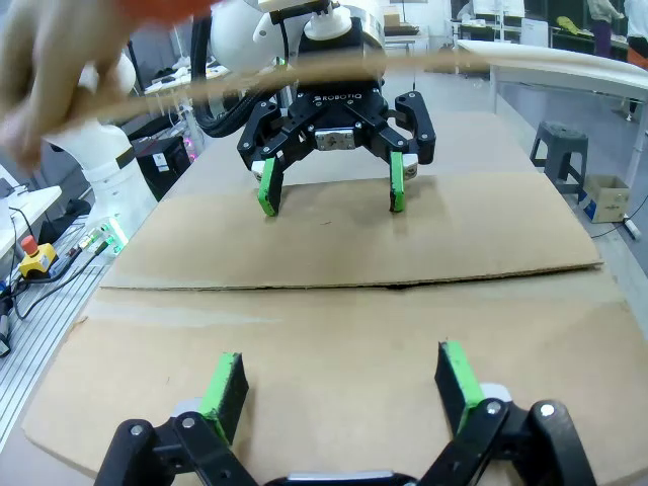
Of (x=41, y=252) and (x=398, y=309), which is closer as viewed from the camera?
(x=398, y=309)

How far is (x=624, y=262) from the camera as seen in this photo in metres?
1.34

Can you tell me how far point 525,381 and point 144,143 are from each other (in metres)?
2.26

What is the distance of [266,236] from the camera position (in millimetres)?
255

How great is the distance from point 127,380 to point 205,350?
5.0 centimetres

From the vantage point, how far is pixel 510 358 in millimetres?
153

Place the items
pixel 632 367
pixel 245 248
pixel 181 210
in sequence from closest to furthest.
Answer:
pixel 632 367, pixel 245 248, pixel 181 210

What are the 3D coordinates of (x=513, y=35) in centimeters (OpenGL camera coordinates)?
(222.3, 253.2, -337.8)

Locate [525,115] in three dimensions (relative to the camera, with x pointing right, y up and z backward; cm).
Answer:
(174.5, 117.5, -270.0)

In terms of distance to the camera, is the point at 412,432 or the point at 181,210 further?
the point at 181,210

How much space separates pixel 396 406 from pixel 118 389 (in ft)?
0.48

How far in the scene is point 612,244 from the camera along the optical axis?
144.5 cm

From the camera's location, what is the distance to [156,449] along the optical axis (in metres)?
0.08

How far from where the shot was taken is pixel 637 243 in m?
1.41

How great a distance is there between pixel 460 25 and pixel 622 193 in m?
3.34

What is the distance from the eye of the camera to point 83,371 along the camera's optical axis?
0.592ft

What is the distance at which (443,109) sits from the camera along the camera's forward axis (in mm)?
3010

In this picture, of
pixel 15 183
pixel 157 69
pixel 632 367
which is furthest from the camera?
pixel 157 69

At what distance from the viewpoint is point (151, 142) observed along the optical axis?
76.60 inches

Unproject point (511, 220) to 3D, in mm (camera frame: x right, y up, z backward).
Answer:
(129, 22, -231)

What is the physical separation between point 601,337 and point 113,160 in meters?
0.72

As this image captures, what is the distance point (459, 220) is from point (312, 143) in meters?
0.13
